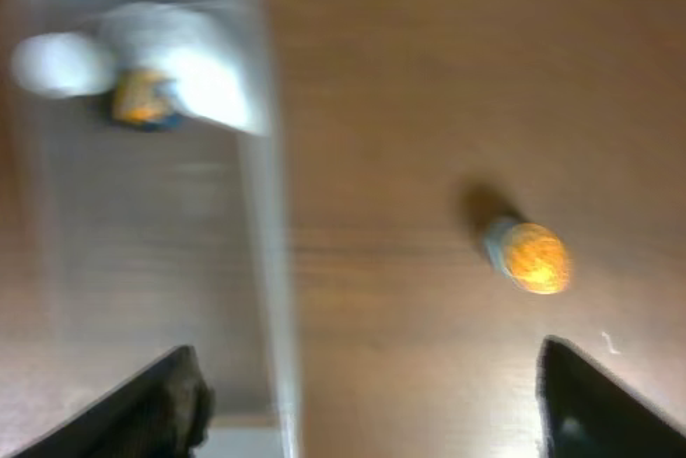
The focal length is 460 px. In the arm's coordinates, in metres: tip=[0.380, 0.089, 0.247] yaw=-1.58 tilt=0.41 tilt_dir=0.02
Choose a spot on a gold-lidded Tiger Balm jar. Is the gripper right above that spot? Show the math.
Gold-lidded Tiger Balm jar: pixel (525, 248)
Going straight down, the gripper lands at: (357, 243)
Offset right in the image ≈ 0.114 m
Offset up in the image ≈ 0.001 m
Image right, in the arm's axes = (cos(yaw), sin(yaw)) = (cos(-1.58), sin(-1.58)) = (-0.009, -1.000)
Image up, in the arm's axes = (-sin(yaw), cos(yaw)) = (1.000, -0.009)
Move = offset right × image right + offset up × image up = 0.114 × (-0.009, -1.000) + 0.001 × (1.000, -0.009) = (0.000, -0.114) m
Target = tip + move = (0.380, 0.089) + (0.000, -0.114) = (0.380, -0.025) m
Length of the move = √(0.000² + (-0.114)²) = 0.114 m
Lined up (within 0.02 m)? 0.114 ≥ 0.02, so no
